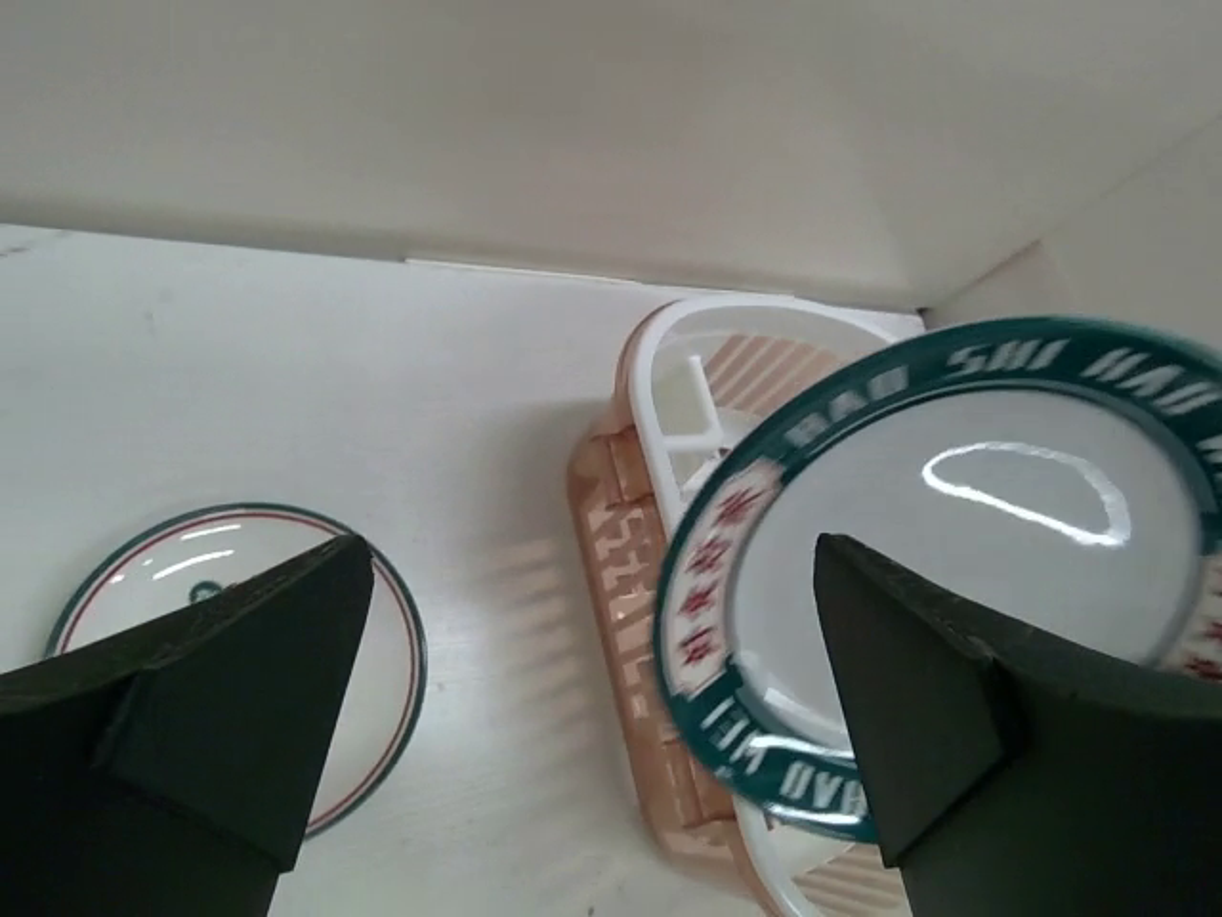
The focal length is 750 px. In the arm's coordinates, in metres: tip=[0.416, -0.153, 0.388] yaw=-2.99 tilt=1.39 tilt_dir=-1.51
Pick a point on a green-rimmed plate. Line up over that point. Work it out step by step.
Green-rimmed plate: pixel (1028, 459)
Spot straight below the gripper: (330, 753)
Error right in the picture ≈ 0.142 m
Error up in the picture ≈ 0.050 m
Picture right, in the arm's axes = (cos(yaw), sin(yaw)) = (cos(-2.99), sin(-2.99)) = (-0.989, -0.151)
Picture up, in the arm's axes = (-sin(yaw), cos(yaw)) = (0.151, -0.989)
Move = error right × picture right + error up × picture up = 0.142 × (-0.989, -0.151) + 0.050 × (0.151, -0.989) = (-0.133, -0.071) m
Target = tip + move = (0.416, -0.153) + (-0.133, -0.071) = (0.283, -0.224) m
Length of the move = √((-0.133)² + (-0.071)²) = 0.151 m
Already lined up (within 0.02 m)? 0.151 ≥ 0.02, so no
